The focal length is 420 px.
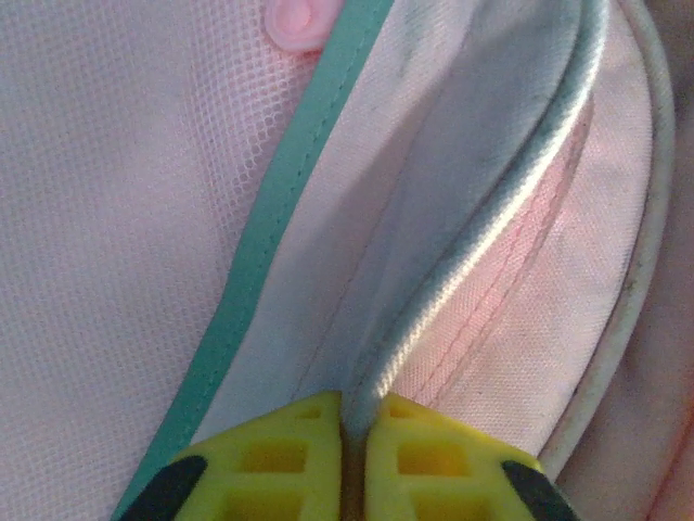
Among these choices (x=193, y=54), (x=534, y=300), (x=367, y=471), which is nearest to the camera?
(x=367, y=471)

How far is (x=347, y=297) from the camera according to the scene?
0.10m

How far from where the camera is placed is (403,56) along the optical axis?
96 mm

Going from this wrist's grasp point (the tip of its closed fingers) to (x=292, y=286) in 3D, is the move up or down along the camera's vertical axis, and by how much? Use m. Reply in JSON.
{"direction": "up", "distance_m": 0.028}

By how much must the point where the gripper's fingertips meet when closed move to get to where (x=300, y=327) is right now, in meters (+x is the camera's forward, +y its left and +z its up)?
(0.011, 0.013, 0.018)

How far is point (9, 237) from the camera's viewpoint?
0.09 meters

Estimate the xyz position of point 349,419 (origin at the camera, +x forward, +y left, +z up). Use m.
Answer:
(0.078, -0.001, -0.030)

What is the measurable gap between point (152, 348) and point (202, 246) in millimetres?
28

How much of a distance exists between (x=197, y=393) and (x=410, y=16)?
0.338 ft

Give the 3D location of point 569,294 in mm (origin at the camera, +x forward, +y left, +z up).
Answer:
(119, -63, -10)

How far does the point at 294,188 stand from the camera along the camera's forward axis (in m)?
0.10

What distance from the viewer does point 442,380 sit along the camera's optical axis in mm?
111

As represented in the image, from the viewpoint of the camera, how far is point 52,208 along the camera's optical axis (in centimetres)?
9.3

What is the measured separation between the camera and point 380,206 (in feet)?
0.33

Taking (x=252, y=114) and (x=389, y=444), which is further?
(x=252, y=114)

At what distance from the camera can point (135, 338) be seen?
0.10m

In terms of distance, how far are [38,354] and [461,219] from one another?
3.90 inches

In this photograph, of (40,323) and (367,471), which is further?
(40,323)

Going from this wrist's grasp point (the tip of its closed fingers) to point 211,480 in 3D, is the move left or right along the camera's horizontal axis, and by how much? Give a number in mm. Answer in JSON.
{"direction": "left", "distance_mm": 20}

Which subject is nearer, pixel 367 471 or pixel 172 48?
pixel 367 471

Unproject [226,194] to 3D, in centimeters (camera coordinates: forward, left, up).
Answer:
(9.8, 2.8, 1.5)

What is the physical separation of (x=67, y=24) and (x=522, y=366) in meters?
0.14

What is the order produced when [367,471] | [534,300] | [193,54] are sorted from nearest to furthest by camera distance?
[367,471]
[193,54]
[534,300]

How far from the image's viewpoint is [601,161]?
0.389ft

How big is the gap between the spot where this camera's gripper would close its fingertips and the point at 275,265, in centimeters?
3.9

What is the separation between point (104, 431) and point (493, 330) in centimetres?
10.2

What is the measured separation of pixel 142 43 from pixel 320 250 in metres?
0.06
